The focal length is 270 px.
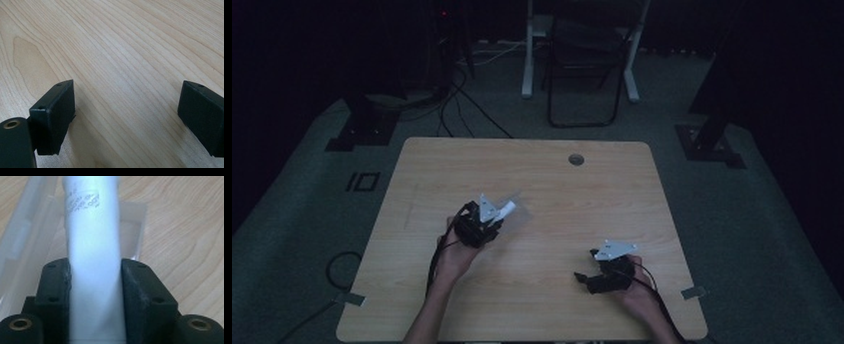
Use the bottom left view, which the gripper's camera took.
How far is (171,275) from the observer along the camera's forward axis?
188mm

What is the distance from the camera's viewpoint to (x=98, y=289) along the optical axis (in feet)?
0.31

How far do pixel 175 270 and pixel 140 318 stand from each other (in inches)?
4.55

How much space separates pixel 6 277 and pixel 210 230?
0.15m

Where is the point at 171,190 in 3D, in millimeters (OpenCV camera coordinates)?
(46, -56, 228)

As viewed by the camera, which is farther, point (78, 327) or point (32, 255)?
point (32, 255)

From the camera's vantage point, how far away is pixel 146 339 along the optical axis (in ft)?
0.26

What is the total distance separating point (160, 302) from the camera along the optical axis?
78 millimetres

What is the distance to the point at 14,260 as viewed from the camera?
104 millimetres

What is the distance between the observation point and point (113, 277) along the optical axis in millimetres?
98

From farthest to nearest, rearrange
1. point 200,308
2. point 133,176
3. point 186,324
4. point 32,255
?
point 133,176 → point 32,255 → point 200,308 → point 186,324

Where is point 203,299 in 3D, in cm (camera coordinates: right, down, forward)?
(5.7, 2.5, 17.9)

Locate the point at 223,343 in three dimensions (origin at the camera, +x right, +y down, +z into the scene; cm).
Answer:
(2.6, 2.0, 6.9)

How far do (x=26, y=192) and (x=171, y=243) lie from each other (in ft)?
0.39

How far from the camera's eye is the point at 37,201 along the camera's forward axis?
12.2cm

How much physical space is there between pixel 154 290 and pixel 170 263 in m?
0.11

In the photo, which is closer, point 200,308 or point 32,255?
point 200,308

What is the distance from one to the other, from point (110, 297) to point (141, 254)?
107mm

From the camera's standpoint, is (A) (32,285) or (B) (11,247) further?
(A) (32,285)

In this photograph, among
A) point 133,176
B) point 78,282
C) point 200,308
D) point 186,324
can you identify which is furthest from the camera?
point 133,176

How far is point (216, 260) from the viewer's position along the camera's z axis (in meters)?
0.19

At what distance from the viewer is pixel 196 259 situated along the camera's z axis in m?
0.19

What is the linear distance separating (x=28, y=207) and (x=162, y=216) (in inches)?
4.96
